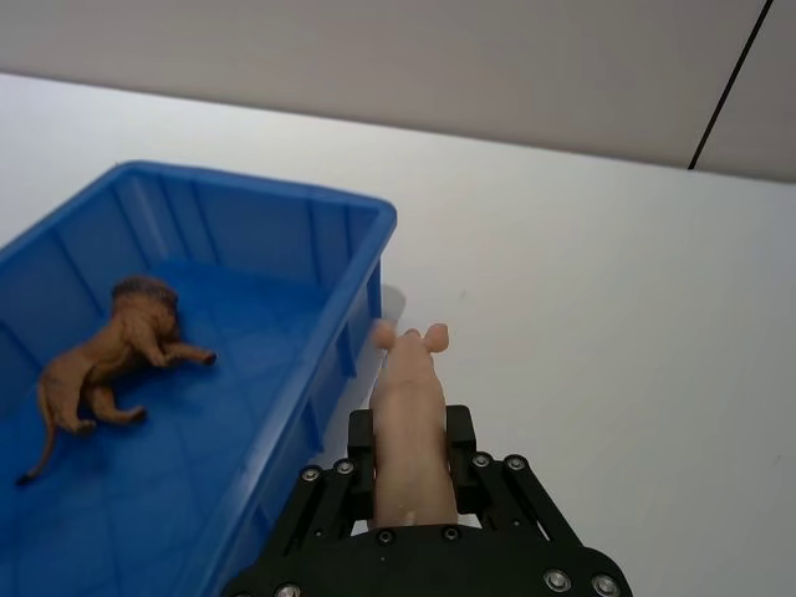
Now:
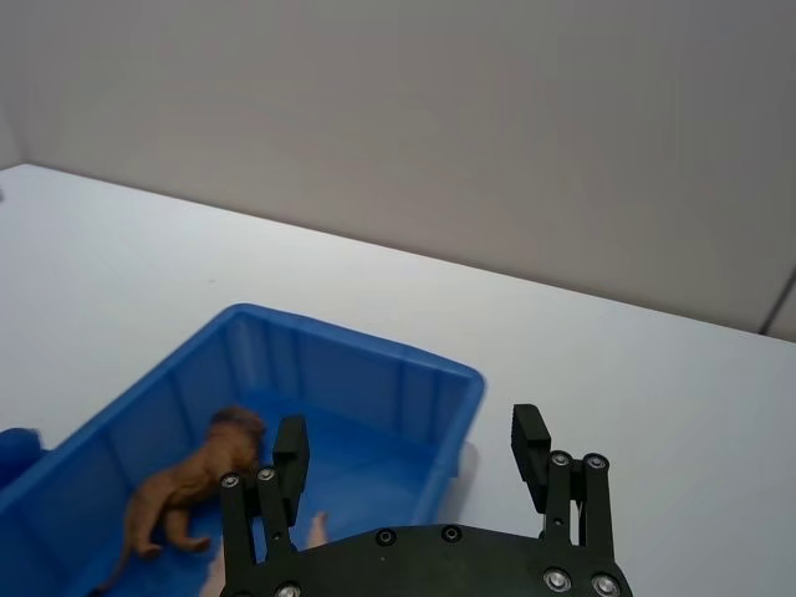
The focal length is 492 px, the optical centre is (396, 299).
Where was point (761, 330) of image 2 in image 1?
[691, 164]
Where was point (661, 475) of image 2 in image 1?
[584, 299]
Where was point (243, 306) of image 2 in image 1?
[132, 164]
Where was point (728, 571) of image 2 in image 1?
[640, 371]
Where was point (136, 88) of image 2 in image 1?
out of view
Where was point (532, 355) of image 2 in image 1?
[460, 204]
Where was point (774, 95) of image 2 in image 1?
out of view
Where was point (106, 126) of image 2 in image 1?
out of view
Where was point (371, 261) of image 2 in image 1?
[290, 130]
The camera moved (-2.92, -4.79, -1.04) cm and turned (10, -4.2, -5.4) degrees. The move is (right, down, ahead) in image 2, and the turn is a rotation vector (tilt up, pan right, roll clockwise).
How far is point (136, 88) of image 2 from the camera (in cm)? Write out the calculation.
In image 1: out of view, so can't triangulate
Estimated depth ≈ 58.8 cm
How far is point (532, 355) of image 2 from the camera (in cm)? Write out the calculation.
In image 1: (460, 204)
Lens distortion: small
Corrected for the turn = (460, 204) rotated by (-10, 4.2, 5.4) degrees = (500, 298)
Shift in y = 298 - 355 = -57 px
Pixels from centre = 298 - 299 = -1 px
Depth = (focal length * move down - pixels from centre * move ahead) / shift = (492 * (-4.79) - (-1) * (-1.04)) / (-57) = (-2356.68 - 1.04) / (-57) = -2357.72 / (-57) = 41.4 cm
